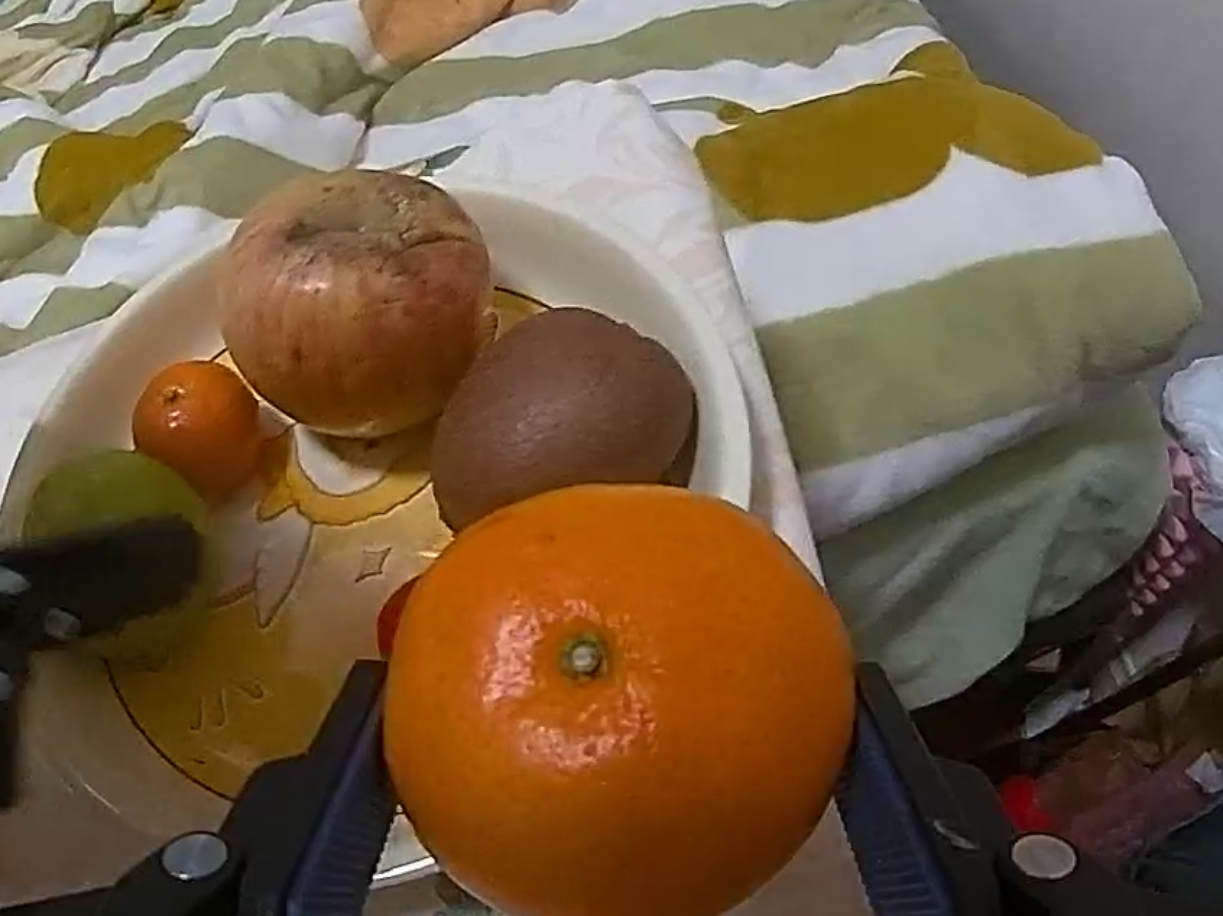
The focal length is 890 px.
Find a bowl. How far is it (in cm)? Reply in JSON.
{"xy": [333, 525], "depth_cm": 22.6}
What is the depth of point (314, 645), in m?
0.207
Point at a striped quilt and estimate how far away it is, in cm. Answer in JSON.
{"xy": [943, 257], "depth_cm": 40.2}
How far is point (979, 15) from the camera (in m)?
0.821
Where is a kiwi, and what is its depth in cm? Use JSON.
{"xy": [574, 395], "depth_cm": 19.2}
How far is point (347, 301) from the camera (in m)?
0.189
